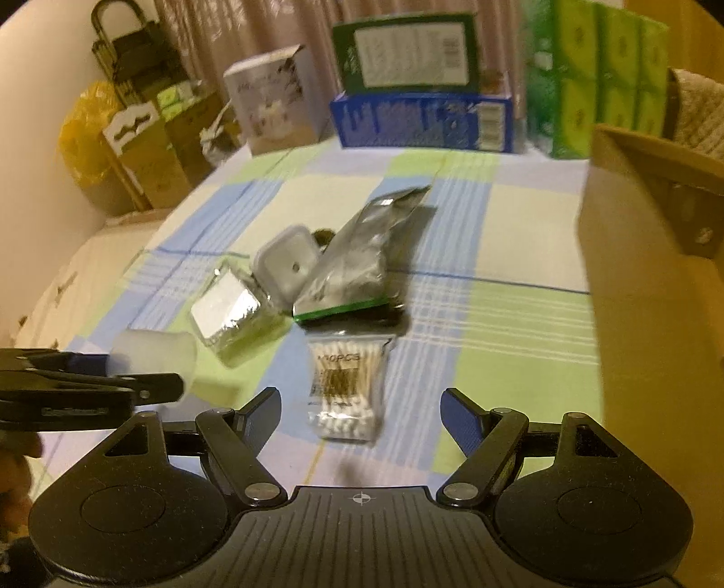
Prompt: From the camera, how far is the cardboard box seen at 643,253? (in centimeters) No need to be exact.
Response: around 14 centimetres

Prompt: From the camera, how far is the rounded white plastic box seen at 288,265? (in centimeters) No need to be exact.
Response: around 29 centimetres

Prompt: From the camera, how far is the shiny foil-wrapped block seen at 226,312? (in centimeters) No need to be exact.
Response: around 27 centimetres

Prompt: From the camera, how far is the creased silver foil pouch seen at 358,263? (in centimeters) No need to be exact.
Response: around 26 centimetres

